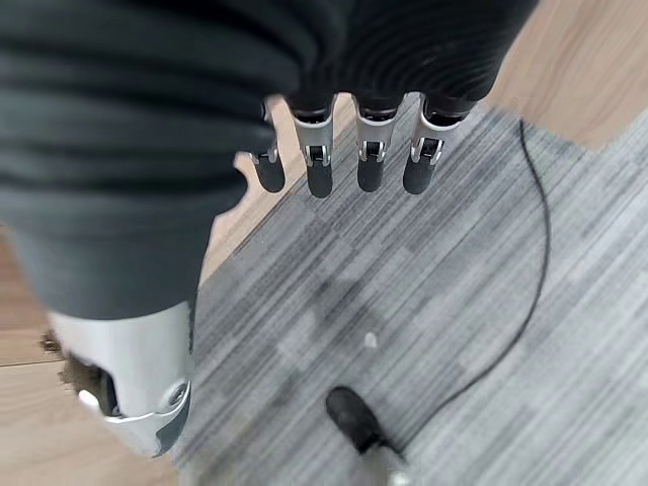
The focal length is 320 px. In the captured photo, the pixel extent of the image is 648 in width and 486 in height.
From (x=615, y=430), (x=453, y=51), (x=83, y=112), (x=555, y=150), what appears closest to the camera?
(x=83, y=112)

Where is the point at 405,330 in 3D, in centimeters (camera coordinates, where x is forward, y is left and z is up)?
(60.1, -18.4, -13.6)

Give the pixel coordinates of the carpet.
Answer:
(406, 272)

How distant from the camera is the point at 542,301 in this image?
57.2 cm

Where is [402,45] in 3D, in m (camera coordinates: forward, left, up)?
(0.064, -0.019, 0.043)

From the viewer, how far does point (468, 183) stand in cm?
63.4

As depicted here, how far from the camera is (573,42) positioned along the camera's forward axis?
1.411 ft

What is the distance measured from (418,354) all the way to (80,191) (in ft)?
2.039

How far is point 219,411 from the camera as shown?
62.6 cm

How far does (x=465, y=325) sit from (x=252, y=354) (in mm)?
410

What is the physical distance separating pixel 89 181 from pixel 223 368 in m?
0.655

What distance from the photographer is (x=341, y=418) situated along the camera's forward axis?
575 mm

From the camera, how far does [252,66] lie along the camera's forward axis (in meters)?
0.052

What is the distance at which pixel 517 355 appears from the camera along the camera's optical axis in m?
0.562

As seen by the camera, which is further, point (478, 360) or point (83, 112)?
point (478, 360)

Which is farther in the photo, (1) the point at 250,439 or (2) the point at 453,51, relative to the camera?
(1) the point at 250,439

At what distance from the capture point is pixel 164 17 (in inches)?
1.52

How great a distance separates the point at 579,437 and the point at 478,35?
71.3 cm
